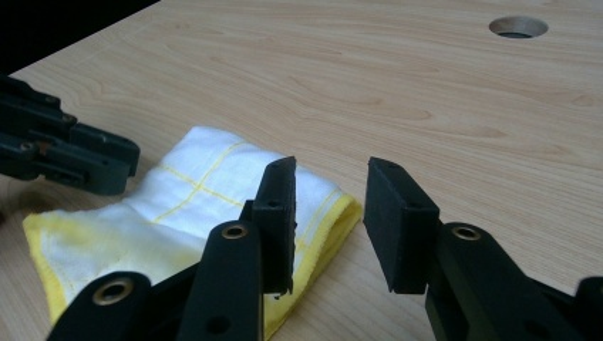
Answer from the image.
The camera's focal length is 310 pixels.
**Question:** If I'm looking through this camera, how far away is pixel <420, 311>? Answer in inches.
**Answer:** The depth is 5.7 inches.

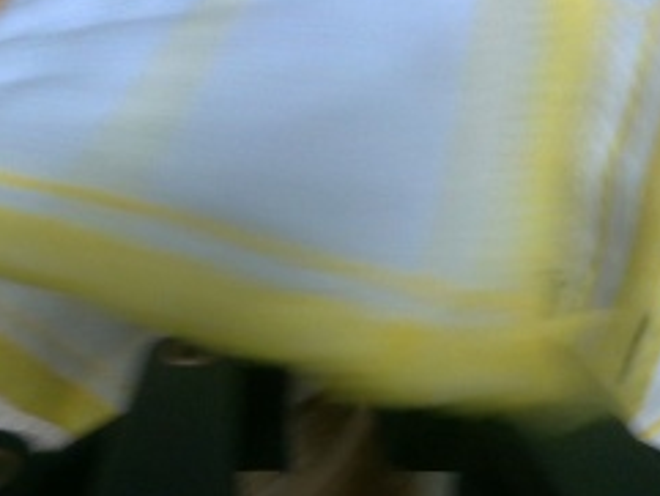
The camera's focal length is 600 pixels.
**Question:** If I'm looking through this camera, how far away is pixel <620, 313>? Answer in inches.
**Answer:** The depth is 3.7 inches.

